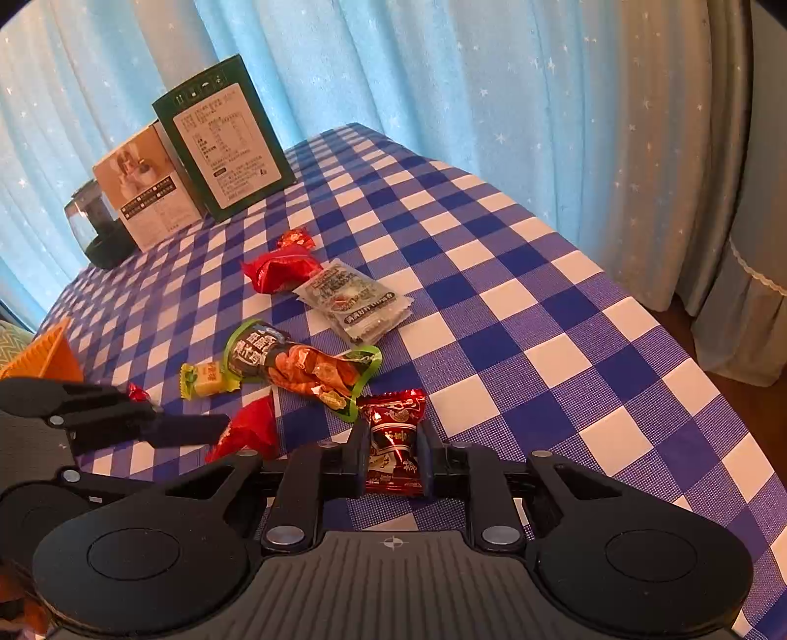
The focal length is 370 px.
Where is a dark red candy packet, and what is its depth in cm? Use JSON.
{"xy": [395, 443], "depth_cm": 13.6}
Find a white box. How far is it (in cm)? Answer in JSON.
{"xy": [148, 192], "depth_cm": 45.1}
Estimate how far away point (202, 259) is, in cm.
39.0
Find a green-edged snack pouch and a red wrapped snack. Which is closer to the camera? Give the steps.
Green-edged snack pouch: pixel (305, 367), depth ≈ 19.6 cm
Red wrapped snack: pixel (281, 269), depth ≈ 27.0 cm
Compare the depths: 19.6 < 27.0
Closer: green-edged snack pouch
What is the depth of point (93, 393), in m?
0.142
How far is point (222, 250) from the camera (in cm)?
38.5
